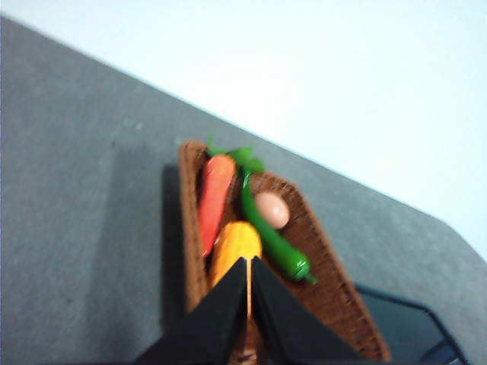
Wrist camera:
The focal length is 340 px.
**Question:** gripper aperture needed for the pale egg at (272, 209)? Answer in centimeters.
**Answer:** 6 cm

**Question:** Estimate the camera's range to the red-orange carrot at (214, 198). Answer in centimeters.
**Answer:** 40 cm

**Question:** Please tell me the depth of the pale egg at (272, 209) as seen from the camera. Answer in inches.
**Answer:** 18 in

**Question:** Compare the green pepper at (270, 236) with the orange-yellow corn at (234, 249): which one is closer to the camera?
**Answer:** The orange-yellow corn

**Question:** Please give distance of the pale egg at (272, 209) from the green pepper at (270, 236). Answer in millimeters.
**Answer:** 52 mm

